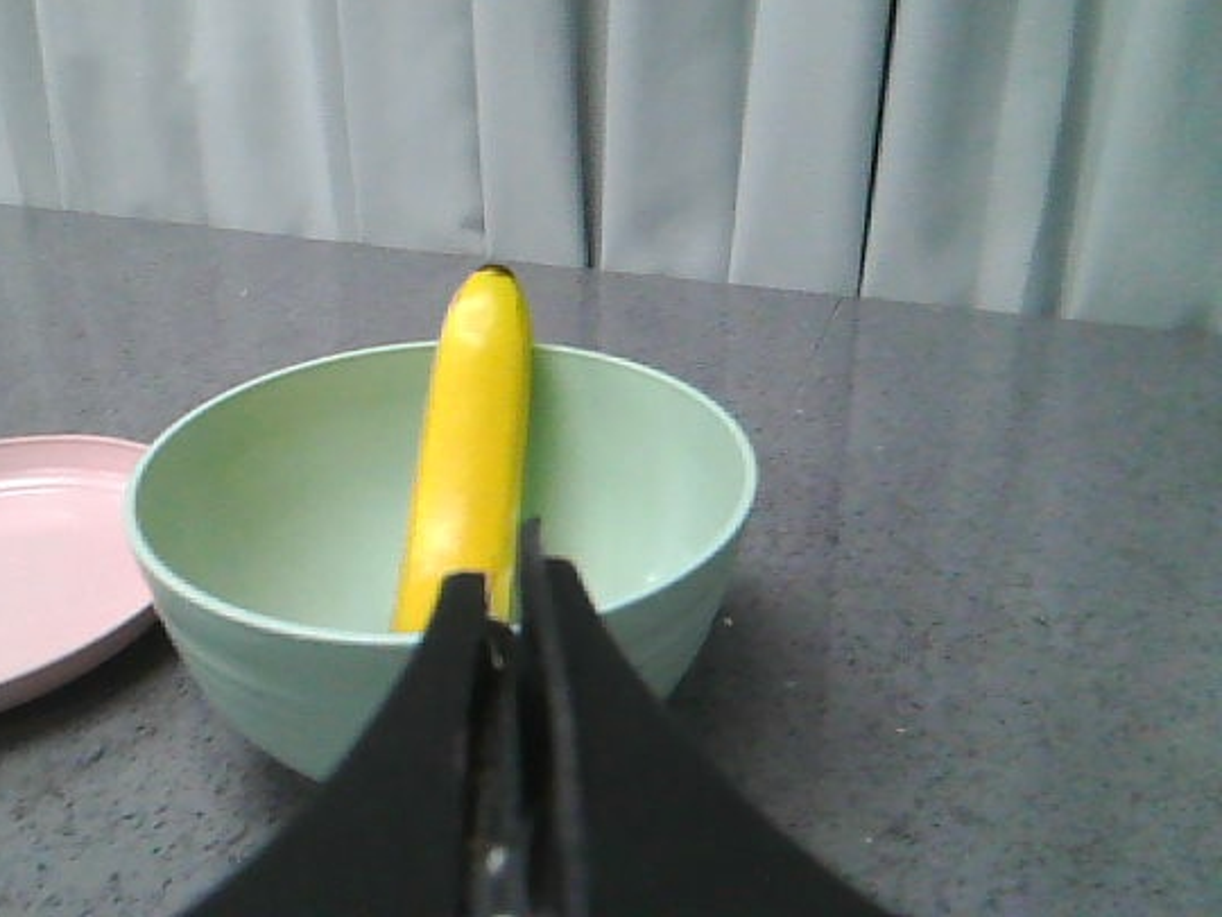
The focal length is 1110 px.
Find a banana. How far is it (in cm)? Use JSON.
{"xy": [480, 383], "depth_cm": 40.8}
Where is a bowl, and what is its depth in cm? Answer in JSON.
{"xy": [268, 499], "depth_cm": 42.3}
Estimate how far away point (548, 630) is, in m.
0.096
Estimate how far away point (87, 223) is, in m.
0.997
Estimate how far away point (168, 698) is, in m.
0.404
